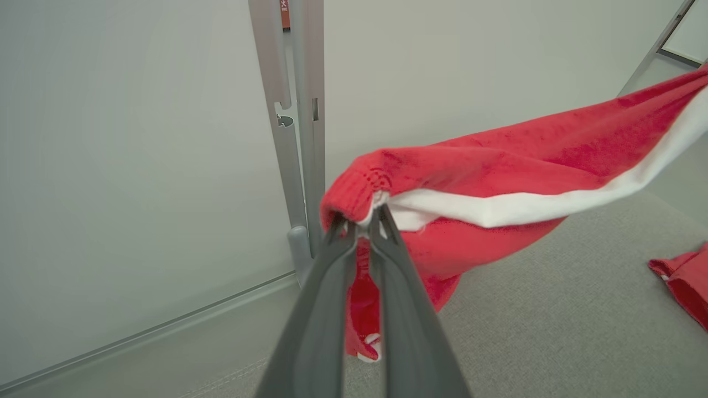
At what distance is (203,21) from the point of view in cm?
25.5

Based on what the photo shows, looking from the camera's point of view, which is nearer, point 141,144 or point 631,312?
point 141,144

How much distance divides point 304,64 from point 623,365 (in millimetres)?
505

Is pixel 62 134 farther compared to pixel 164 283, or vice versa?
pixel 164 283

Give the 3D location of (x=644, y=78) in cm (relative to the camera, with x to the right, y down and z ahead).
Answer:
(78.0, -29.8, 67.7)

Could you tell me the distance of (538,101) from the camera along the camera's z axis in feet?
1.803

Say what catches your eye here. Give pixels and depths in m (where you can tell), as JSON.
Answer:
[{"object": "garment", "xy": [525, 160]}, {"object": "grey cloth table", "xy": [553, 309], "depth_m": 0.336}, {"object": "grey metal frame post", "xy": [313, 162], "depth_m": 0.424}]

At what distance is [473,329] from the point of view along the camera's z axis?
31.4 centimetres

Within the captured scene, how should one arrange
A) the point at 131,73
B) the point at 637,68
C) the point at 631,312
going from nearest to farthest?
the point at 131,73, the point at 631,312, the point at 637,68

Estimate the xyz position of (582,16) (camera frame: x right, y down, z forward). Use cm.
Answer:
(39.6, -29.9, 44.2)

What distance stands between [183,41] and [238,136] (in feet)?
0.388

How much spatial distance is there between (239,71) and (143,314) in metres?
0.490

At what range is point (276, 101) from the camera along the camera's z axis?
0.336m

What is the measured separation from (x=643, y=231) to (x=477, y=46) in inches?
18.02

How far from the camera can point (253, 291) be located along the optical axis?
22.44 inches

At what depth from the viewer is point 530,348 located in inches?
11.69

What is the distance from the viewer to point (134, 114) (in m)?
0.281

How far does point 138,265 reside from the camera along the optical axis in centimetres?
41.2
